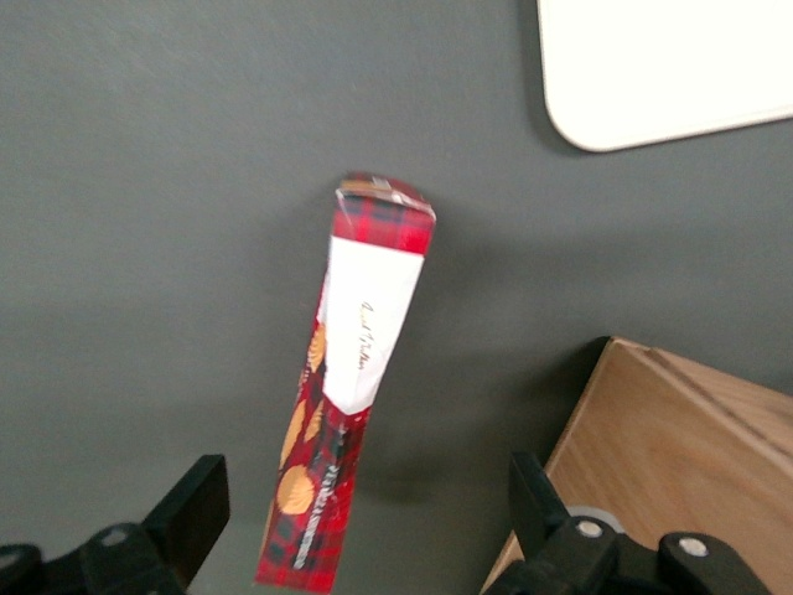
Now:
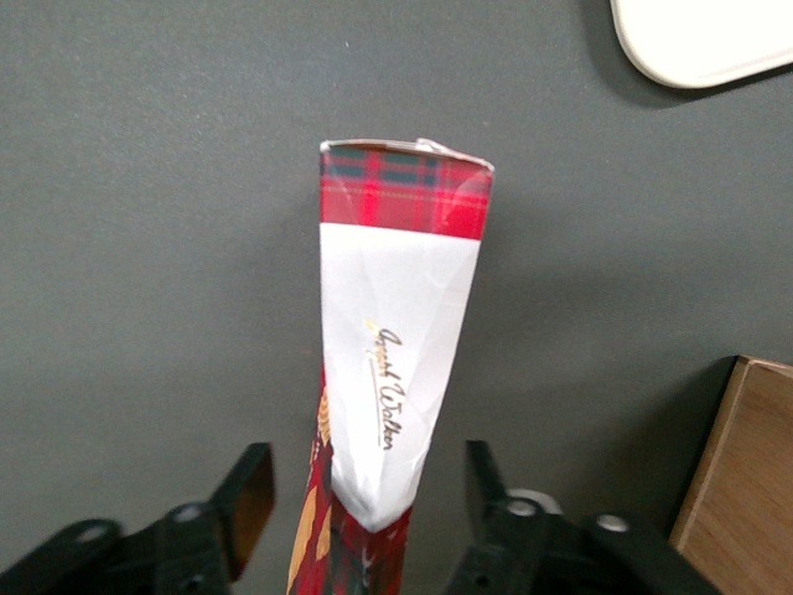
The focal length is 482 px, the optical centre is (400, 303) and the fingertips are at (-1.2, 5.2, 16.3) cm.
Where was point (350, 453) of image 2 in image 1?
[337, 370]
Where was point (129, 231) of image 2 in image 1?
[178, 204]
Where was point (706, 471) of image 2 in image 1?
[577, 413]
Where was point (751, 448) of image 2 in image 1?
[606, 400]
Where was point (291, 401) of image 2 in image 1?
[289, 338]
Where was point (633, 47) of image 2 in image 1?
[556, 119]
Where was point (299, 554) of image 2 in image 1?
[290, 441]
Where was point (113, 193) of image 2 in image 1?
[169, 177]
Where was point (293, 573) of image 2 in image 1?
[285, 453]
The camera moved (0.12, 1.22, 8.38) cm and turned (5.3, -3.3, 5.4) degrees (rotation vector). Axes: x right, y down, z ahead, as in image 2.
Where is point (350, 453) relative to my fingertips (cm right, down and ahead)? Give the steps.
Match in image 1: (337, 370)
Lens distortion: small
Without the rotation = (337, 370) rotated by (-5.3, 3.3, -5.4) degrees = (373, 420)
Parallax in y = 420 − 453 = -33 px
Pixels from centre = 420 − 303 = 117 px
Depth = (focal length × move down − pixels from centre × move ahead) / parallax = (482 × 1.22 − 117 × 8.38) / (-33) = (588.04 − 980.46) / (-33) = -392.42 / (-33) = 11.9 cm
Right of the camera = (x − centre x) × depth / focal length = (350 − 400) × 11.9 / 482 = -1.2 cm
Down from the camera = (y − centre y) × depth / focal length = (453 − 303) × 11.9 / 482 = 3.7 cm
Offset = (right, down, depth) − fingertips = (-1.2, 3.7, 11.9) − (-1.2, 5.2, 16.3) = (0.0, -1.5, -4.4) cm
Between the fingers? no
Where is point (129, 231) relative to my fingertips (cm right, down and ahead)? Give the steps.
Match in image 1: (178, 204)
Lens distortion: small
Without the rotation = (178, 204) rotated by (-5.3, 3.3, -5.4) degrees = (207, 271)
Parallax in x = 207 − 129 = 78 px
Pixels from centre = 207 − 400 = -193 px
Depth = (focal length × move right − pixels from centre × move ahead) / parallax = (482 × 0.12 − (-193) × 8.38) / 78 = (57.84 − (-1617.34)) / 78 = 1675.18 / 78 = 21.5 cm
Right of the camera = (x − centre x) × depth / focal length = (129 − 400) × 21.5 / 482 = -12.1 cm
Down from the camera = (y − centre y) × depth / focal length = (231 − 303) × 21.5 / 482 = -3.2 cm
Offset = (right, down, depth) − fingertips = (-12.1, -3.2, 21.5) − (-1.2, 5.2, 16.3) = (-10.9, -8.4, 5.2) cm
Between the fingers? no
